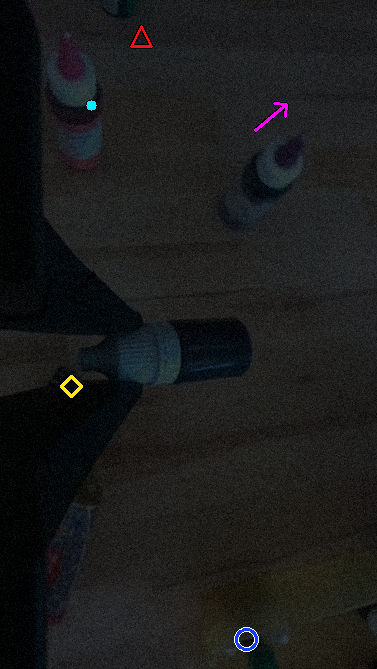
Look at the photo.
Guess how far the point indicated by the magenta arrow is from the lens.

35.7 centimetres

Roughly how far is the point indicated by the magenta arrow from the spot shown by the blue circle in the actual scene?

44.4 centimetres

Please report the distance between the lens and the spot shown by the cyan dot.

24.0 centimetres

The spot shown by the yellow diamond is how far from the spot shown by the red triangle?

36.0 centimetres

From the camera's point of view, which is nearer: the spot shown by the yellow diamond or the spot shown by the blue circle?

The spot shown by the yellow diamond

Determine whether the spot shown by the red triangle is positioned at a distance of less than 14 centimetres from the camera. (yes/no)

No

